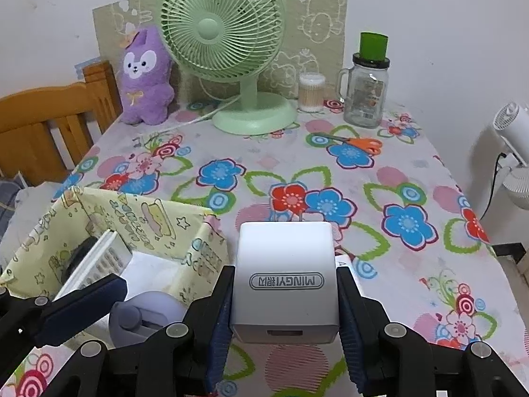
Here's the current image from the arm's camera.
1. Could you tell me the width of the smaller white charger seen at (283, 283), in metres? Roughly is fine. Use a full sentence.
The width across the smaller white charger seen at (283, 283) works out to 0.04 m.
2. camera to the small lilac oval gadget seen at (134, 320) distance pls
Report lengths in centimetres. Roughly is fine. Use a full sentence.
The distance from the camera to the small lilac oval gadget seen at (134, 320) is 11 cm.
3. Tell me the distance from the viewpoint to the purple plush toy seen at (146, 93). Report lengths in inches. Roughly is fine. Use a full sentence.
The camera sees the purple plush toy seen at (146, 93) at a depth of 21 in.
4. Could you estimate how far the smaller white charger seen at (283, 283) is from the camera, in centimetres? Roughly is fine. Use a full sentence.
Along the camera's viewing axis, the smaller white charger seen at (283, 283) is 10 cm out.
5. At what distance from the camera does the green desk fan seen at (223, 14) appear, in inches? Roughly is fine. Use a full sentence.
The distance between the lens and the green desk fan seen at (223, 14) is 14 in.
